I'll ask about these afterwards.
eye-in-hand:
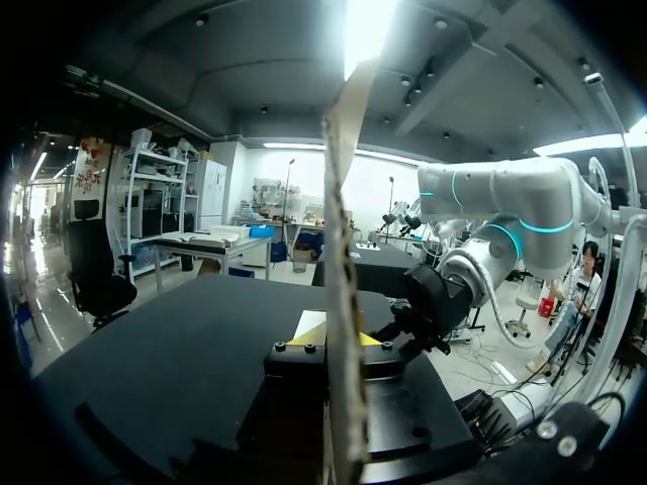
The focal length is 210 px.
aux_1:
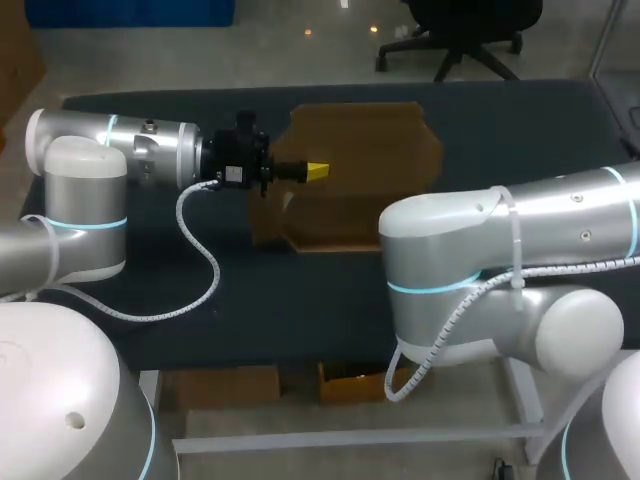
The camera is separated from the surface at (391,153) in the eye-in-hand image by fourteen feet.
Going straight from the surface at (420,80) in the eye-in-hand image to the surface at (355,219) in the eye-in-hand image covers eleven feet.
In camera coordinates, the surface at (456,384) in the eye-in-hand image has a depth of four feet.
